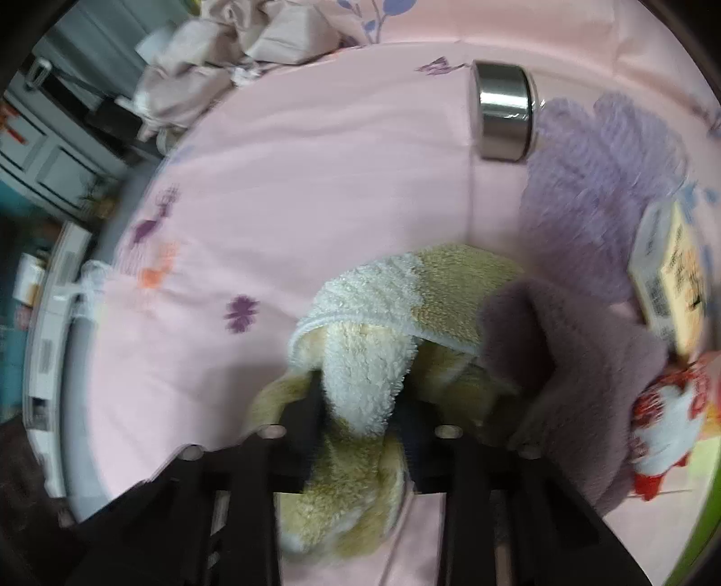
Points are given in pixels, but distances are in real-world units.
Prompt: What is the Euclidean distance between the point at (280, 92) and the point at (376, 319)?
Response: I'd say 0.307 meters.

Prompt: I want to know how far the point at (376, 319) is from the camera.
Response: The point at (376, 319) sits about 0.095 meters away.

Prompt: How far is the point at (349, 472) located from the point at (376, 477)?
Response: Approximately 0.013 meters.

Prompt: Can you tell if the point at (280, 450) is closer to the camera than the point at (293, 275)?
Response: Yes

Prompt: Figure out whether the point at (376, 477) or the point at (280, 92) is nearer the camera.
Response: Closer: the point at (376, 477)

